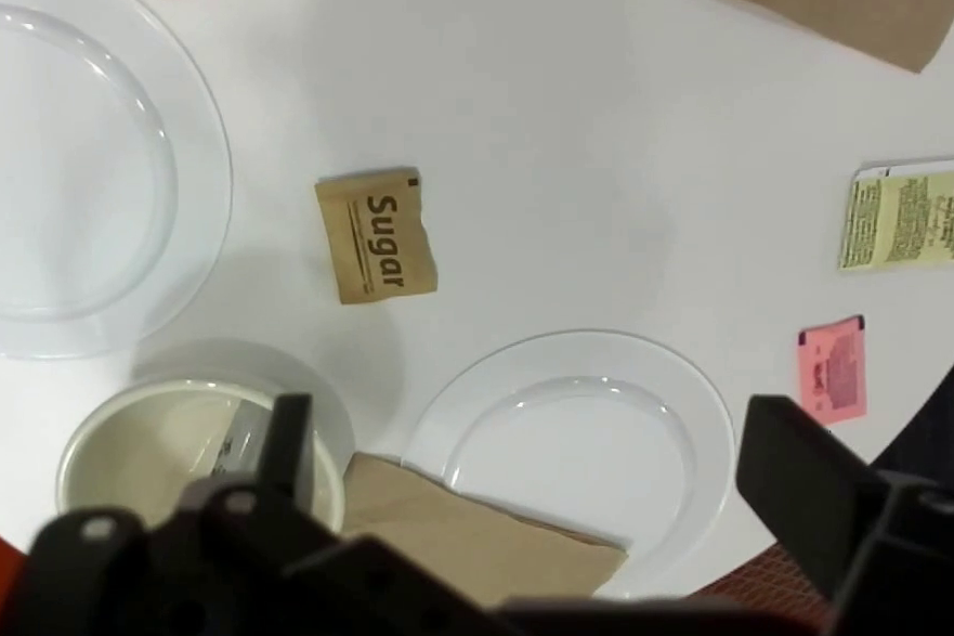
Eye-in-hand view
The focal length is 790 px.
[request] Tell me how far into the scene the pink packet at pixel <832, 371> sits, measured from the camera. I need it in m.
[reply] ~0.426 m
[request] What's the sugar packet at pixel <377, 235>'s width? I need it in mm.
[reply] ~46 mm
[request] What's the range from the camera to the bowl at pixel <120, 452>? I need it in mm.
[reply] ~369 mm
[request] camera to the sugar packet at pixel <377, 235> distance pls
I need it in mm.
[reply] ~378 mm
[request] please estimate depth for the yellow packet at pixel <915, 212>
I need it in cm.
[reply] ~39.0 cm
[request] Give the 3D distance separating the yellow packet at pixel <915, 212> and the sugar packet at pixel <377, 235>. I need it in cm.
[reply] ~26.5 cm
